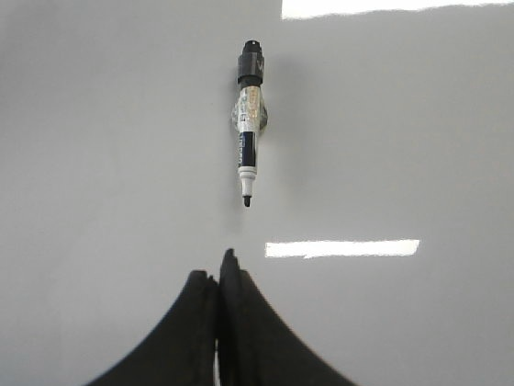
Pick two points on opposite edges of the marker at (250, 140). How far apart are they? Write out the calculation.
Actual span: about 13.0 cm
Endpoints: (250, 40), (250, 203)
Span in the image = 203 - 40 = 163 px
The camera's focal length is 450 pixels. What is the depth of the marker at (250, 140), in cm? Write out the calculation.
Distance from the camera = focal length * actual span / span in the image = 450 * 13.0 / 163 = 35.9 cm
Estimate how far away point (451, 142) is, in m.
0.367
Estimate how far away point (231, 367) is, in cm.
9.3
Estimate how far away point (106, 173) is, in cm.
37.6
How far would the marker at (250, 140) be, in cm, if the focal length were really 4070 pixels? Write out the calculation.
Distance from the camera = focal length * actual span / span in the image = 4070 * 13.0 / 163 = 324.6 cm
